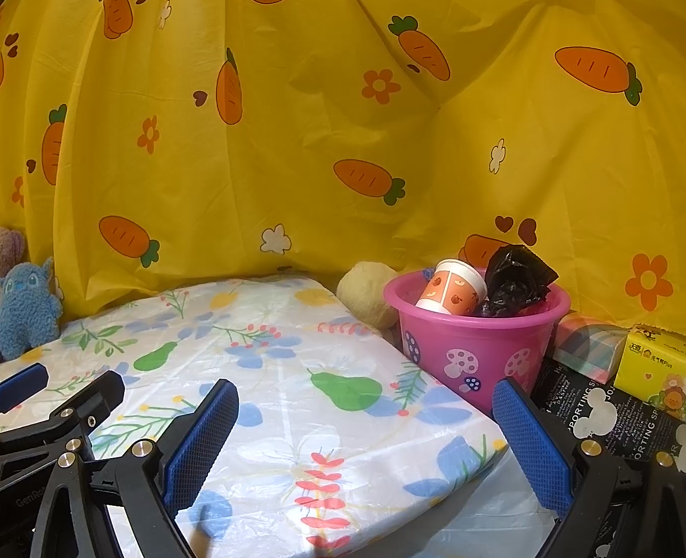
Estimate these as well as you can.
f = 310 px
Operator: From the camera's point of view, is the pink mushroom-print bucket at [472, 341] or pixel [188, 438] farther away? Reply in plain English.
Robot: Probably the pink mushroom-print bucket at [472, 341].
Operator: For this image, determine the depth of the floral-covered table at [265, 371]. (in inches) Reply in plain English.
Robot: The camera is 13.7 in from the floral-covered table at [265, 371].
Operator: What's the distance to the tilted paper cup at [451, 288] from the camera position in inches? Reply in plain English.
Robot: Maybe 12.6 in.
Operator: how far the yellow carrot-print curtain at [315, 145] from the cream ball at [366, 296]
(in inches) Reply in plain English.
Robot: Close to 13.7 in.
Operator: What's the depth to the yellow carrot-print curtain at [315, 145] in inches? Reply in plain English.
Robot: Close to 25.1 in.
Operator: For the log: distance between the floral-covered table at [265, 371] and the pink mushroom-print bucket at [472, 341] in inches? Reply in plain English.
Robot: Around 9.2 in, point to point.
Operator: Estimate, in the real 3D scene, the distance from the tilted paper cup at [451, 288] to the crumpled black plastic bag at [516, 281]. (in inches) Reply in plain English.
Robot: Estimated: 3.2 in.
